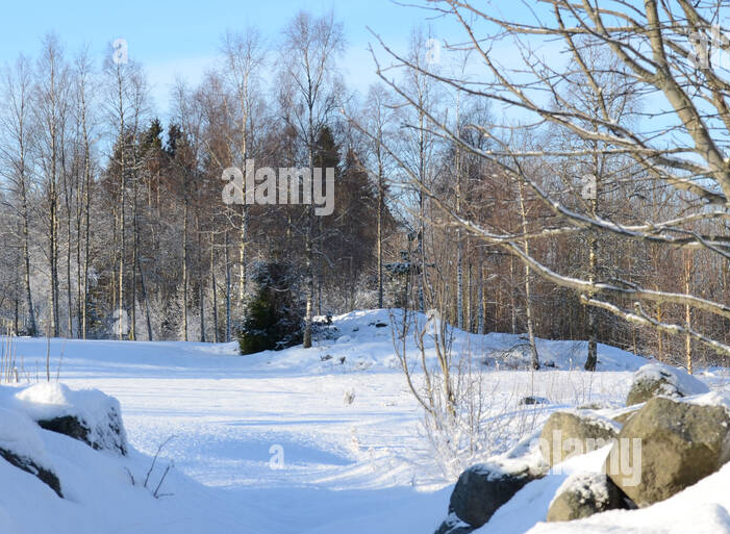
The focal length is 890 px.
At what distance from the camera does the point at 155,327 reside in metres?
32.7

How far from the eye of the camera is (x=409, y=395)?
13.1m

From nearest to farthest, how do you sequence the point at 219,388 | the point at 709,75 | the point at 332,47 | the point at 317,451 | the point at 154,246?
the point at 709,75 < the point at 317,451 < the point at 219,388 < the point at 332,47 < the point at 154,246

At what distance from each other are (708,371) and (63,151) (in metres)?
18.9

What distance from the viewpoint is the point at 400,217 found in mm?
22775

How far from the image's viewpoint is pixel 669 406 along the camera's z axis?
3877 mm

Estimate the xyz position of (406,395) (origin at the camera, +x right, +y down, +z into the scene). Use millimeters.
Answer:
(599, 1895, 13399)

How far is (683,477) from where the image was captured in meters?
3.74

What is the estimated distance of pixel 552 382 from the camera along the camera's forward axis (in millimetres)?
12680

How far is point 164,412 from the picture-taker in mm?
10737

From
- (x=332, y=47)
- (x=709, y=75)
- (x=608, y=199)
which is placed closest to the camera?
(x=709, y=75)

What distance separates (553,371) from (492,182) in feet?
29.0

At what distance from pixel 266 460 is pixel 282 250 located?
55.3 ft

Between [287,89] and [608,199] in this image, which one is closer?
[608,199]

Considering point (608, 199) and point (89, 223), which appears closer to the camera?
point (608, 199)

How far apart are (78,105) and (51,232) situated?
4.66 meters

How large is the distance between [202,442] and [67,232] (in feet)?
66.3

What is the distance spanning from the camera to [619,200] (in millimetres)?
4121

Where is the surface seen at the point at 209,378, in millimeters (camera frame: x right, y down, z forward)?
(-2931, 2099, 16639)

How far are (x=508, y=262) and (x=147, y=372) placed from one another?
1184 cm

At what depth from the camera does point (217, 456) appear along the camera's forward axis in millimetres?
8282

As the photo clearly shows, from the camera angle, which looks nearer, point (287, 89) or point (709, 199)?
point (709, 199)

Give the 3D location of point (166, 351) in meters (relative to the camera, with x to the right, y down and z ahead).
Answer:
(-4.88, 2.07, 21.54)
